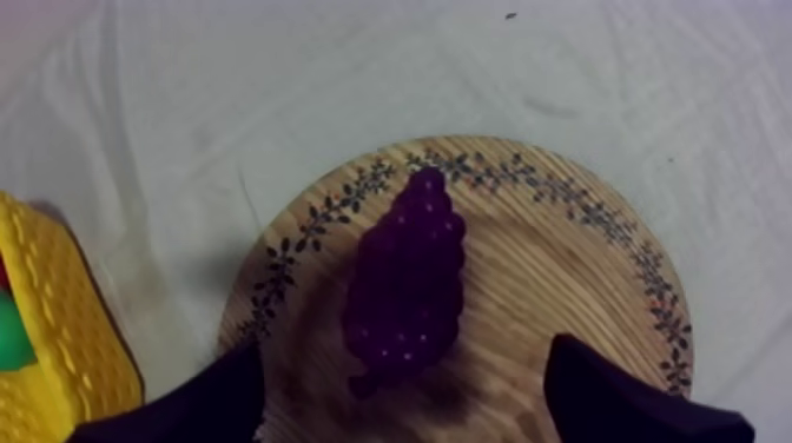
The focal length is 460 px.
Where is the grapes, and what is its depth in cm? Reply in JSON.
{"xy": [407, 277], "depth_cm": 29.0}
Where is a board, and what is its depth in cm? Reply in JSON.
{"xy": [555, 271], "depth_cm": 28.0}
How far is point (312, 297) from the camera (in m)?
0.31
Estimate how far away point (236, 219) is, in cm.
33.0
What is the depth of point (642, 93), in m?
0.29
